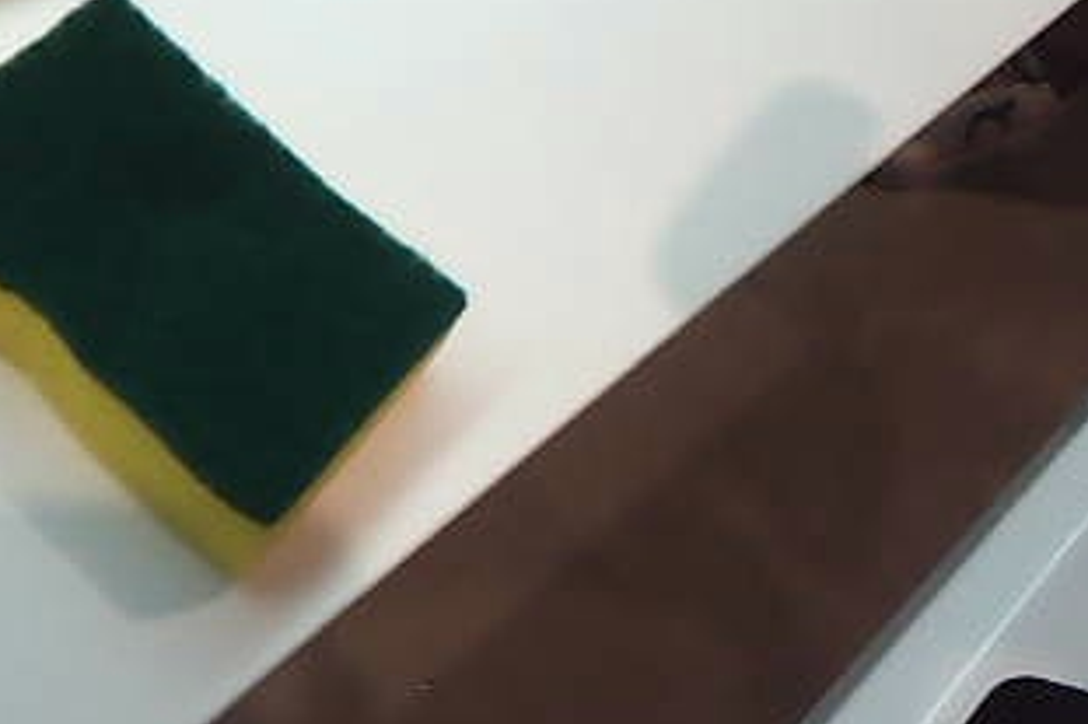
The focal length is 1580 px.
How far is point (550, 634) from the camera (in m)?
1.174
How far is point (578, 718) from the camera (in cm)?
115.1
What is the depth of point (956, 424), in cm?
142.5
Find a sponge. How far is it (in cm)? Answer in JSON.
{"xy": [96, 208], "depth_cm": 31.0}
